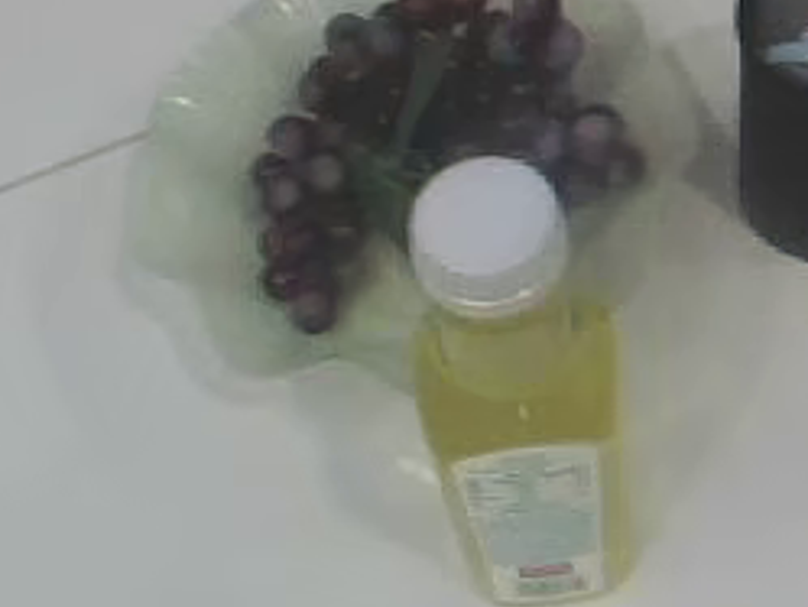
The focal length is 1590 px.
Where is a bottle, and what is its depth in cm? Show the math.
Position in the image: (514, 358)
Edge pixels: (416, 387), (617, 371)
Apparent span = sqrt((617 - 416)**2 + (387 - 371)**2) = 202 px
Actual span ~ 5.8 cm
Depth = focal length * actual span / apparent span = 1590 * 5.8 / 202 = 45.7 cm
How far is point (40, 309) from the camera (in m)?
0.674
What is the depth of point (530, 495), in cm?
48.4
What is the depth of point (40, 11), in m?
0.768
